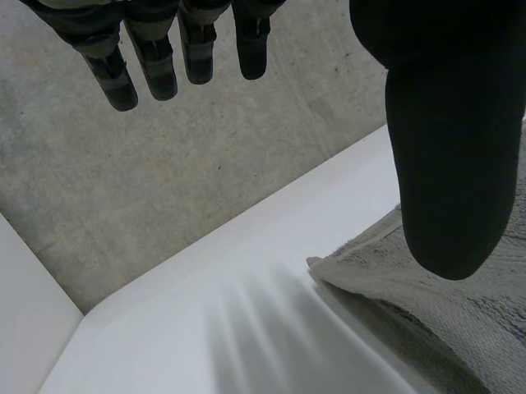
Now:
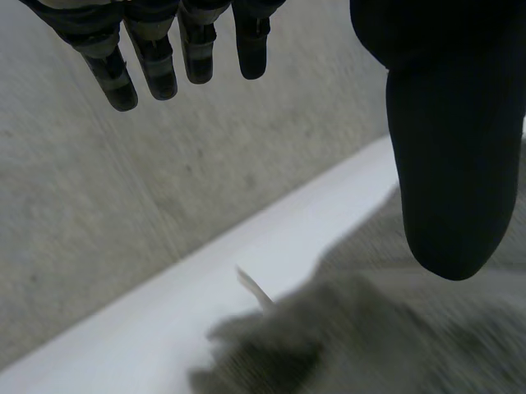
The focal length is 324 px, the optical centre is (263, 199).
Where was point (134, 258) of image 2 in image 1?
[292, 155]
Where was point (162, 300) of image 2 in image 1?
[328, 184]
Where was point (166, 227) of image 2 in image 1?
[317, 127]
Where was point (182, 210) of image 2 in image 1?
[331, 111]
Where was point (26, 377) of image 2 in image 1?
[230, 236]
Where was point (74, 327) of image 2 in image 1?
[250, 208]
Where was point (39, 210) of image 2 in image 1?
[220, 111]
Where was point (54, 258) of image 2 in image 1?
[233, 152]
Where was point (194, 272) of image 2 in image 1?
[351, 164]
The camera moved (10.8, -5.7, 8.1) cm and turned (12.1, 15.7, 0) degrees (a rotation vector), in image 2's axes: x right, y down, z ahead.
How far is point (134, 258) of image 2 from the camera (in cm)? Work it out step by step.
In image 1: (292, 155)
Lens distortion: small
Corrected for the turn = (292, 155) rotated by (-12.1, -15.7, 0) degrees = (202, 224)
Parallax in x = 202 - 134 = 68 px
Pixels from centre = 202 - 263 = -61 px
Depth = (focal length · move right - pixels from centre · move ahead) / parallax = (324 · 10.8 - (-61) · 8.1) / 68 = (3499.2 - (-494.1)) / 68 = 3993.3 / 68 = 58.7 cm
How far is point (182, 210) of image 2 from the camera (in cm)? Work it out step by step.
In image 1: (331, 111)
Lens distortion: small
Corrected for the turn = (331, 111) rotated by (-12.1, -15.7, 0) degrees = (240, 183)
Parallax in x = 240 - 182 = 58 px
Pixels from centre = 240 - 263 = -23 px
Depth = (focal length · move right - pixels from centre · move ahead) / parallax = (324 · 10.8 - (-23) · 8.1) / 58 = (3499.2 - (-186.3)) / 58 = 3685.5 / 58 = 63.5 cm
